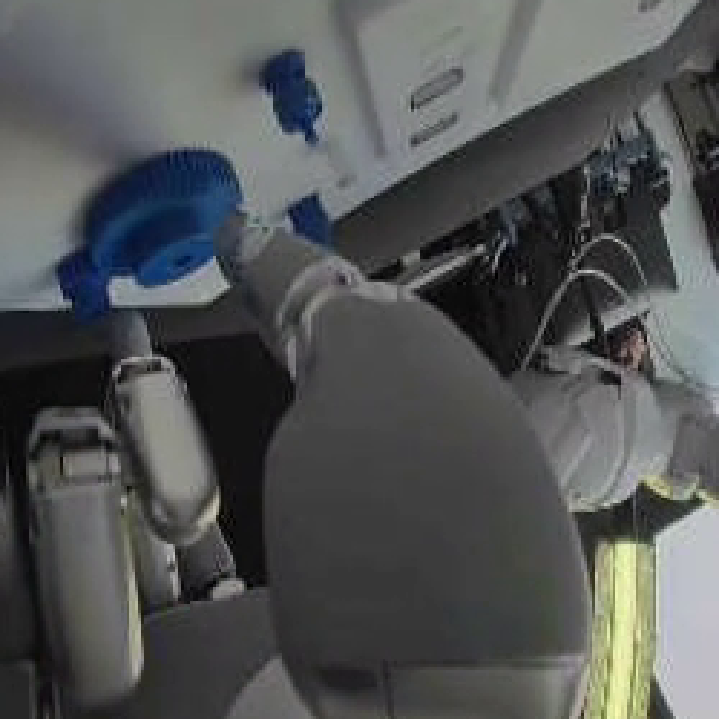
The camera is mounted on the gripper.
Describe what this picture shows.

Grey robot fingers are close to a blue toothed wheel on a white surface, with other blue parts nearby and cables and machinery in the background.

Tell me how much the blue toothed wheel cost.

The photo can't show what the blue toothed wheel cost.

Estimate the camera's range to point (372, 145). Use a full sentence.

The z-distance from the camera to point (372, 145) is 0.184 metres.

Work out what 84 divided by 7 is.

84 divided by 7 is 12.

Report the point-to-point distance between the small blue peg at (291, 93) and the point at (168, 217). Use a full sentence.

The actual distance between the small blue peg at (291, 93) and the point at (168, 217) is close to 0.054 metres.

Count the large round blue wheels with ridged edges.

Just one.

